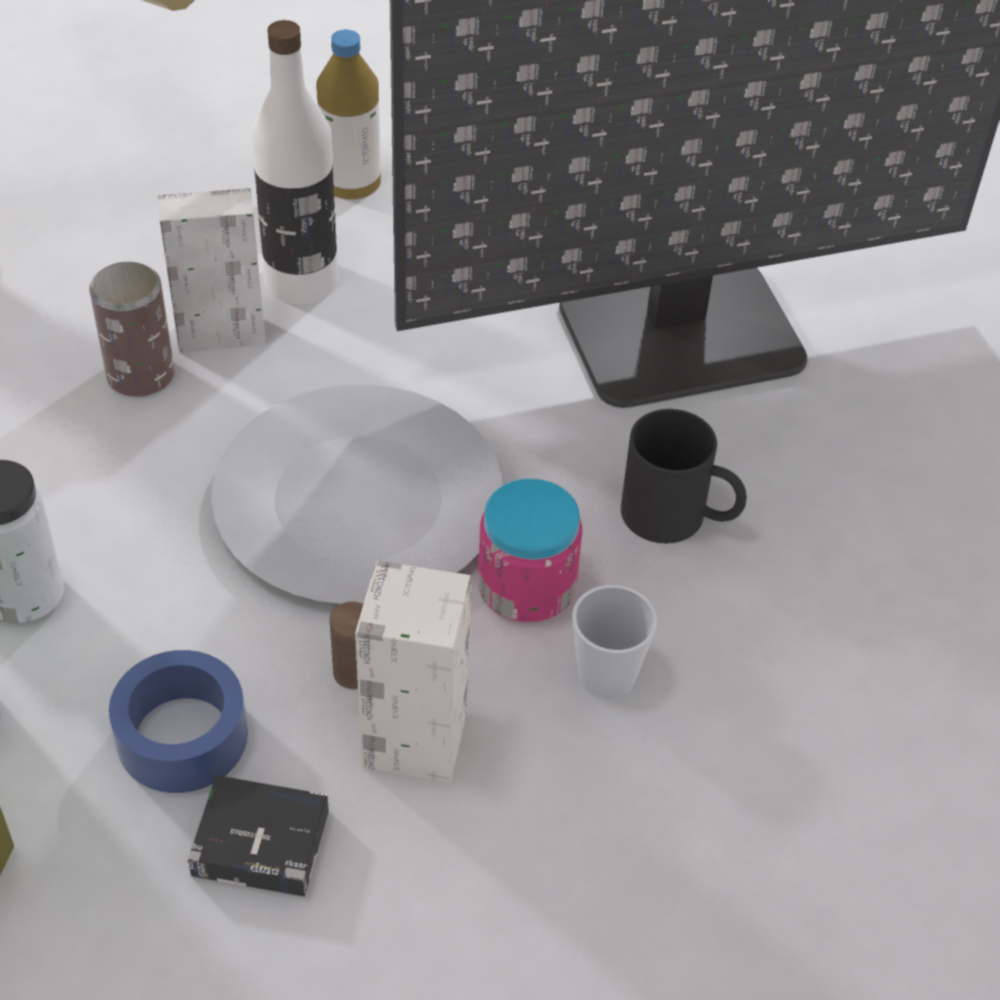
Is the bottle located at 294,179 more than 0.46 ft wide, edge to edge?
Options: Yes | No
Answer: No
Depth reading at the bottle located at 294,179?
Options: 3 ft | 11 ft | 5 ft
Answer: 5 ft
